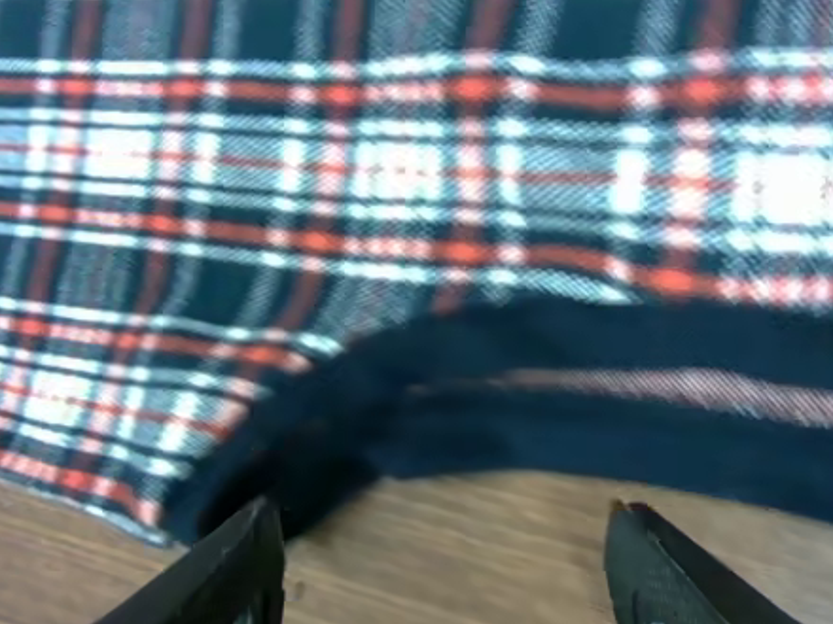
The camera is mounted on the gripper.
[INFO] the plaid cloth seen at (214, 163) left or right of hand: left
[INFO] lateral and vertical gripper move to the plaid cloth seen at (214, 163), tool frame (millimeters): left by 69 / up by 36
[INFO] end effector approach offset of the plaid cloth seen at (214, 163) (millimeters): 98
